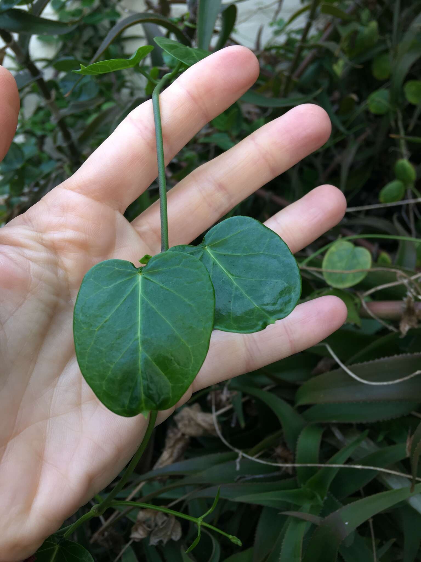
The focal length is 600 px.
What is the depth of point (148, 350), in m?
0.158
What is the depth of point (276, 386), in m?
0.272
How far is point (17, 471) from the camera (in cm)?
18.7
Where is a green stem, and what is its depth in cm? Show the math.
Position in the image: (162, 158)
Edge pixels: (162, 77), (162, 251)
Size in pixels = 251 - 77 = 174 px
True size ≈ 5.7 cm
Depth = focal length * true size / size in pixels = 600 * 5.7 / 174 = 19.7 cm
